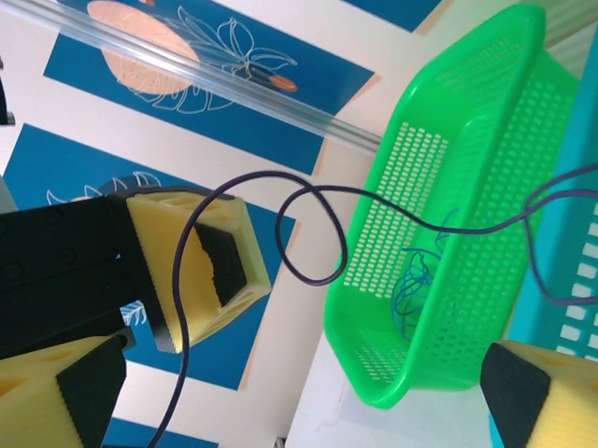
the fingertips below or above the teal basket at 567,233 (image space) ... below
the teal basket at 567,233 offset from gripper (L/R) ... right: 0.133 m
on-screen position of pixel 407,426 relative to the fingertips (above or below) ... below
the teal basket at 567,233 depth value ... 0.181 m
